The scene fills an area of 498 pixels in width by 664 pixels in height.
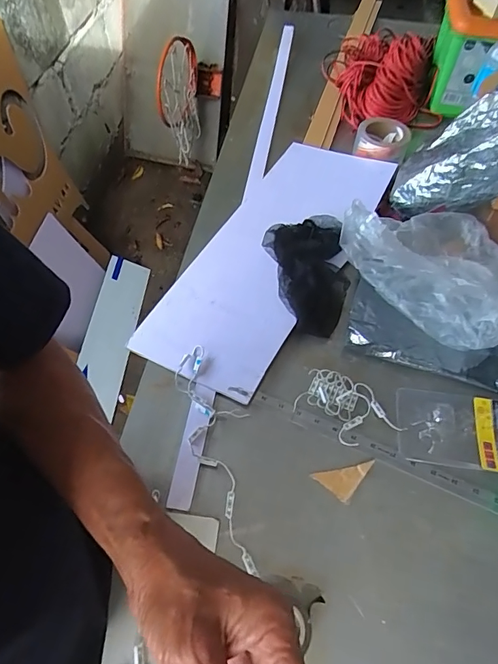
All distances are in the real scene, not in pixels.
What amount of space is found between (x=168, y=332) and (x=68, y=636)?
398 millimetres

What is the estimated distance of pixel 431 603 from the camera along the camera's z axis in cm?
46.4

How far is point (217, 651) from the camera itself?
0.721 feet

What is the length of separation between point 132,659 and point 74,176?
1648 mm

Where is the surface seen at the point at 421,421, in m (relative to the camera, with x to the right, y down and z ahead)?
(0.221, 0.115, 0.555)

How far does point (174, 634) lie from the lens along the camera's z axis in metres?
0.22

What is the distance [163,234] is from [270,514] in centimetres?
147.0

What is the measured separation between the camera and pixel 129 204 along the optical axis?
1.90 meters

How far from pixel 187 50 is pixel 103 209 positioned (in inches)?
27.71

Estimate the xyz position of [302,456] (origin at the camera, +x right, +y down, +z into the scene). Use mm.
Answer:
(67, 156, 544)

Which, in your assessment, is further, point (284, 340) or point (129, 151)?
point (129, 151)

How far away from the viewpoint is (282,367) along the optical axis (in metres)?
0.60

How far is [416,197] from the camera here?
2.459ft

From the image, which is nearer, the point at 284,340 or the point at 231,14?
the point at 284,340

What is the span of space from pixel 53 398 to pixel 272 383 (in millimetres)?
323

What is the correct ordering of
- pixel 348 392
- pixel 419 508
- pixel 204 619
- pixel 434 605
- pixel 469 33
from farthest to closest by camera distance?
pixel 469 33 → pixel 348 392 → pixel 419 508 → pixel 434 605 → pixel 204 619

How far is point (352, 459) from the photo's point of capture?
1.770 feet

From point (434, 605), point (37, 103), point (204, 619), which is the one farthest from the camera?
point (37, 103)

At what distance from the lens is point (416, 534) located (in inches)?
19.64

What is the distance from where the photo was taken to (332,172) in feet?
2.85

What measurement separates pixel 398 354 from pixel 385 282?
11.0 centimetres

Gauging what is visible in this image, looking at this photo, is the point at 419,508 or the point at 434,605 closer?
the point at 434,605

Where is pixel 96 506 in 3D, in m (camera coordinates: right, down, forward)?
(-0.100, 0.114, 0.284)
